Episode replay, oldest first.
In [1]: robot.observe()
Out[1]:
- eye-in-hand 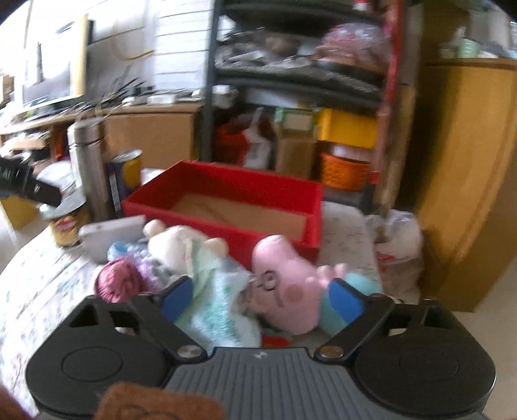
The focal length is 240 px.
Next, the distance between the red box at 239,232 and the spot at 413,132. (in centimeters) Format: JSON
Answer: {"result_cm": 98.4}
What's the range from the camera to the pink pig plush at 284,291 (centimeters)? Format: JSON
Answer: {"result_cm": 22.9}
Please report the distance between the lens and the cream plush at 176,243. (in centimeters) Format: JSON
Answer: {"result_cm": 21.8}
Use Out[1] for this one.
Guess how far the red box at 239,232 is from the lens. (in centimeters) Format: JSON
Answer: {"result_cm": 29.4}
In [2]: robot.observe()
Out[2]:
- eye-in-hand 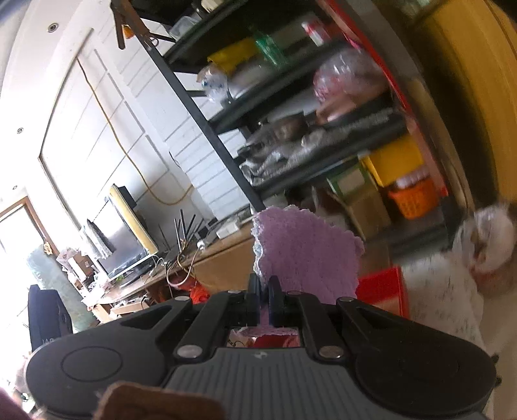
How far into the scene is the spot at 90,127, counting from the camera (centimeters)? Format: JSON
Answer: {"result_cm": 132.3}
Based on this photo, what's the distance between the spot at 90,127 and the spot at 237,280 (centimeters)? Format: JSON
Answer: {"result_cm": 150.0}
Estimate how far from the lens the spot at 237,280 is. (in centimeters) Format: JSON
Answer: {"result_cm": 99.0}
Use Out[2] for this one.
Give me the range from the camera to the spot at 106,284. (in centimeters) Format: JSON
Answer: {"result_cm": 179.1}
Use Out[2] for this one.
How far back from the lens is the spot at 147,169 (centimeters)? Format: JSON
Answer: {"result_cm": 135.0}
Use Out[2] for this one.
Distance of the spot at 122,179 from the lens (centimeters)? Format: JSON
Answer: {"result_cm": 142.6}
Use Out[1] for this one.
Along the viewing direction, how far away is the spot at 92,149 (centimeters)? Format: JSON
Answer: {"result_cm": 28.8}
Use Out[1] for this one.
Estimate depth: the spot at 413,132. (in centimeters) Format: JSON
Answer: {"result_cm": 84.7}
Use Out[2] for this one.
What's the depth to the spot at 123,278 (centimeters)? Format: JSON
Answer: {"result_cm": 175.0}
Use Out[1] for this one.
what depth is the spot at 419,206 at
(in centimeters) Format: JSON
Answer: {"result_cm": 77.4}
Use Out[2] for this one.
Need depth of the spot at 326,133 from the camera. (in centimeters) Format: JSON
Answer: {"result_cm": 61.5}
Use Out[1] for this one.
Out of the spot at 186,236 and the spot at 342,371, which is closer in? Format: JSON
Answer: {"result": "spot at 342,371"}
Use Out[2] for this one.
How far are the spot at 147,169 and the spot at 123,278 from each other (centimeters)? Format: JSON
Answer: {"result_cm": 98.2}
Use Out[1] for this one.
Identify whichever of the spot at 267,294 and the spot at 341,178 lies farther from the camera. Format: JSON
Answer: {"result": "spot at 341,178"}
